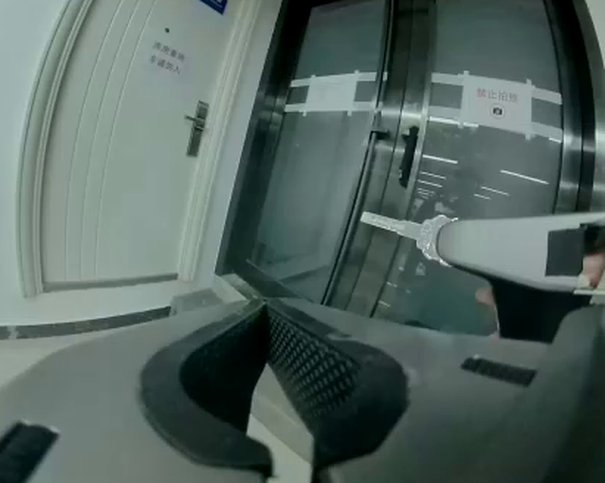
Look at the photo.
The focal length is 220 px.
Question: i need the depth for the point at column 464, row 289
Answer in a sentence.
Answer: The distance from the camera to the point at column 464, row 289 is 885 millimetres.

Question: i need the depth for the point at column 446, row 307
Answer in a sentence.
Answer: The distance from the camera to the point at column 446, row 307 is 929 millimetres.

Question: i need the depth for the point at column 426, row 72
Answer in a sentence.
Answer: The distance from the camera to the point at column 426, row 72 is 836 millimetres.

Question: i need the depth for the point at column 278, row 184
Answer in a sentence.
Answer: The distance from the camera to the point at column 278, row 184 is 1406 millimetres.

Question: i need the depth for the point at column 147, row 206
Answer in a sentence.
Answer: The distance from the camera to the point at column 147, row 206 is 1037 millimetres.

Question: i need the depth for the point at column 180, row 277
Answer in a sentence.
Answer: The distance from the camera to the point at column 180, row 277 is 1375 millimetres.

